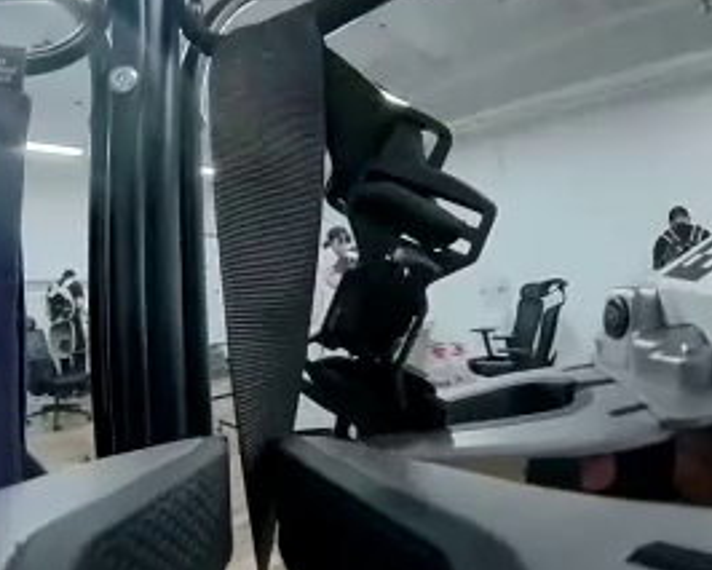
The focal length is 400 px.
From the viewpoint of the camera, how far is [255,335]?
107mm

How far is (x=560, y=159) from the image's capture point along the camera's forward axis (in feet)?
12.529

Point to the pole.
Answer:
(124, 95)

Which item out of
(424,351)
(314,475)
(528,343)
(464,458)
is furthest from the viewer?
(424,351)

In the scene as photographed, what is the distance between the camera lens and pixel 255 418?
0.106 metres

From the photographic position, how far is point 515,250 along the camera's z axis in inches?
161.98

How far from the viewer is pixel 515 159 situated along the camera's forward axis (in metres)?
4.061

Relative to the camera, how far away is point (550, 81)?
352.8 cm

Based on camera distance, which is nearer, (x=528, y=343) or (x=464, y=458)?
(x=464, y=458)

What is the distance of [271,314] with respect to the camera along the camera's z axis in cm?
10.9

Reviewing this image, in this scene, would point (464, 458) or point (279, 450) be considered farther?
point (464, 458)

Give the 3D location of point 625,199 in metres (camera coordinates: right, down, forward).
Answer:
(2.508, -0.722, 3.514)

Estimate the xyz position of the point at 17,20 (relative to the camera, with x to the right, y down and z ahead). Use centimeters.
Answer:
(-247.2, -201.8, 195.8)

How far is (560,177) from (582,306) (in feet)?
4.034

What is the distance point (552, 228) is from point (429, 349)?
1.762m

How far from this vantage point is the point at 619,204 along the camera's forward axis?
3543 mm

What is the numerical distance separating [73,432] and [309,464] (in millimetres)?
4051

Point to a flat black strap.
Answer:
[269, 228]

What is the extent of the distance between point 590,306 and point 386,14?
323.6 centimetres
